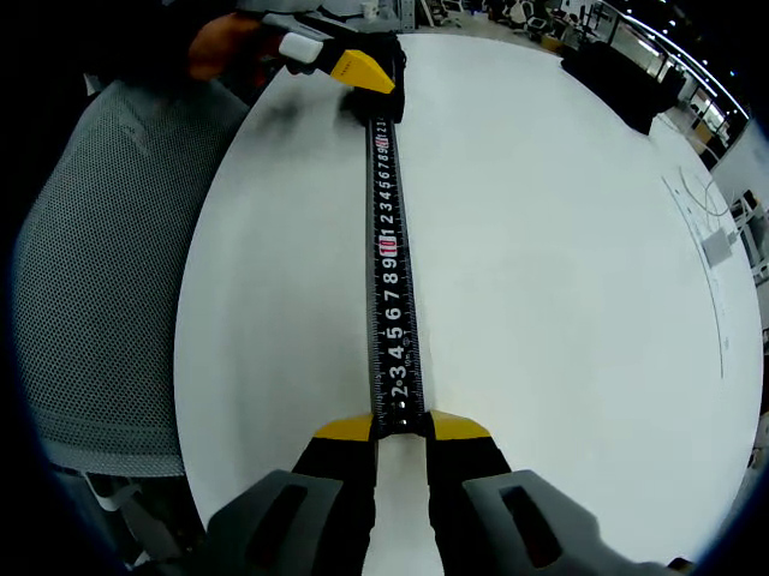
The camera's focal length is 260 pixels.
The tape measure at <393, 336> — depth, in m? 0.13 m
Measured side to side, is the tape measure at <393, 336> larger than 0.041 m? True or false? false
